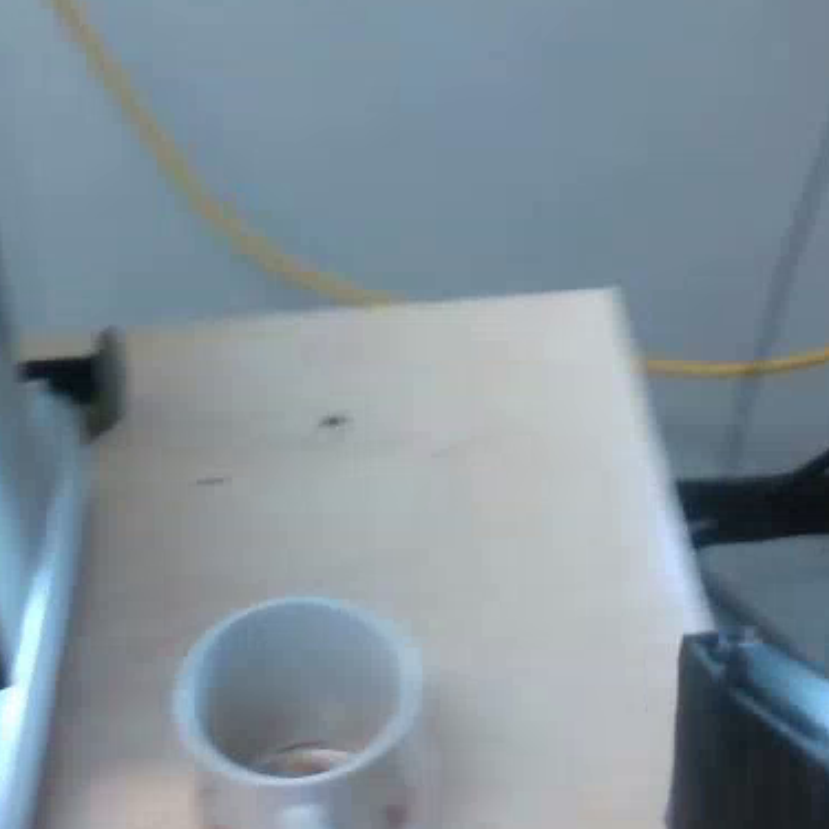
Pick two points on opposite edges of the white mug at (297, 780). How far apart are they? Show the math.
Actual size ≈ 8.1 cm
Edges: (202, 807), (428, 745)
Size in the image = √((428 - 202)² + (807 - 745)²) = 234 px
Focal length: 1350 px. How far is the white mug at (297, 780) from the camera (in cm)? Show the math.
Distance = focal length · actual size / size in the image = 1350 · 8.1 / 234 = 46.7 cm
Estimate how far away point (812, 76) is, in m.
1.21
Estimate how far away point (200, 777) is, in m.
0.45
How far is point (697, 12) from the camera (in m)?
1.17
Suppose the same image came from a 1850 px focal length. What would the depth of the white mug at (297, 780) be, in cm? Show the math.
Distance = focal length · actual size / size in the image = 1850 · 8.1 / 234 = 64.0 cm
